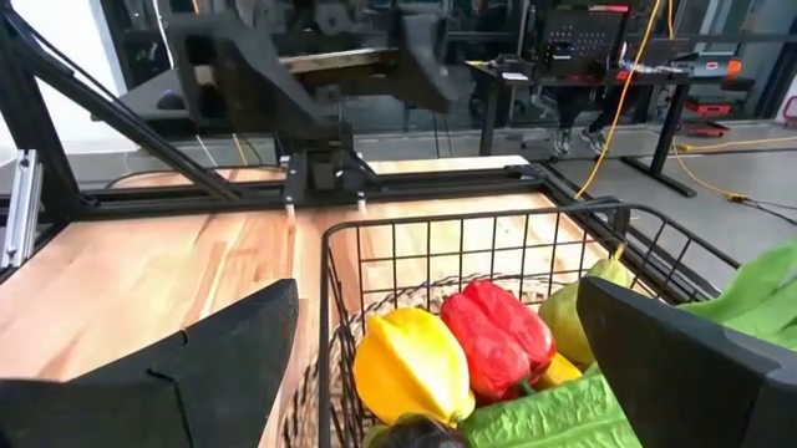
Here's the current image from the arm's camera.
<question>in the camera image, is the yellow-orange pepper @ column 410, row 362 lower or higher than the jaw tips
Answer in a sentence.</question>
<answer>In the camera image, the yellow-orange pepper @ column 410, row 362 appears lower than the jaw tips.</answer>
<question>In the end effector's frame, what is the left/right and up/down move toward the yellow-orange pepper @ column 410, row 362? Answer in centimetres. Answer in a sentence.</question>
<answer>The in-plane displacement from the gripper axis to the yellow-orange pepper @ column 410, row 362 amounts to 0.9 cm to the left and 11.1 cm down.</answer>
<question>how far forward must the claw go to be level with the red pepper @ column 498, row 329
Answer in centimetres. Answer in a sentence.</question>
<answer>The red pepper @ column 498, row 329 lies ahead of the gripper tips, along the gripper axis, by 13.4 cm.</answer>
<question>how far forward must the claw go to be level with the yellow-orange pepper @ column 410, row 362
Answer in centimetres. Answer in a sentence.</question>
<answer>The yellow-orange pepper @ column 410, row 362 lies ahead of the gripper tips, along the gripper axis, by 10.7 cm.</answer>
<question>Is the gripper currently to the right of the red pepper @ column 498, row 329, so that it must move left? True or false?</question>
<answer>false</answer>
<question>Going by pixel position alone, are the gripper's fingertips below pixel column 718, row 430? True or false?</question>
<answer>False.</answer>
